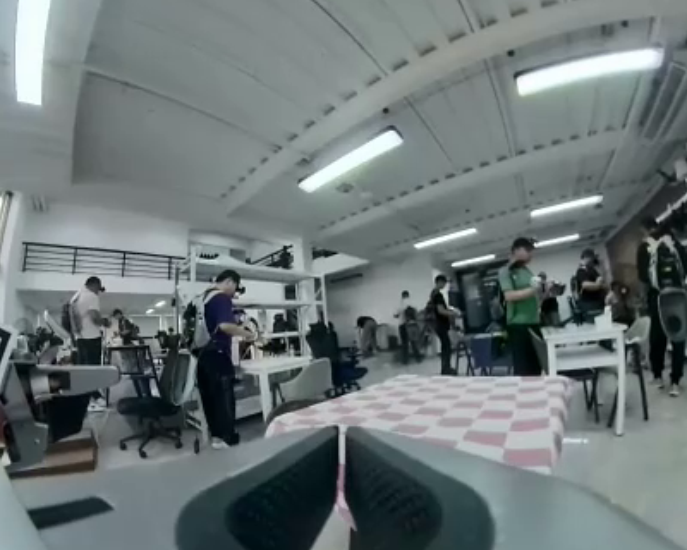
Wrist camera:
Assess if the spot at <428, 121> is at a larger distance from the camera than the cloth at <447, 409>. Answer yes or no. Yes.
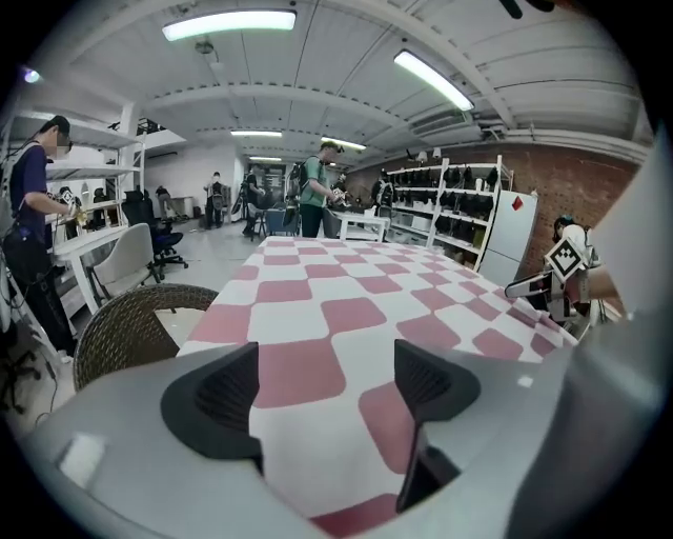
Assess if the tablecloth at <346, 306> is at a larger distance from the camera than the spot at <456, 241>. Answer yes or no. No.
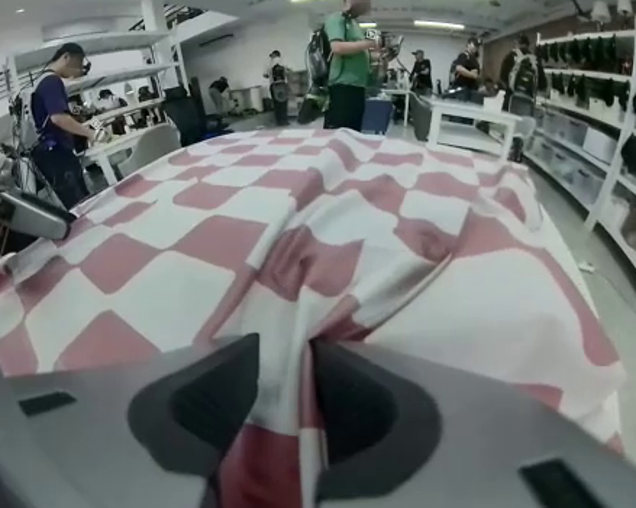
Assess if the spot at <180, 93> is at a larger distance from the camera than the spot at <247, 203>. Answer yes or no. Yes.
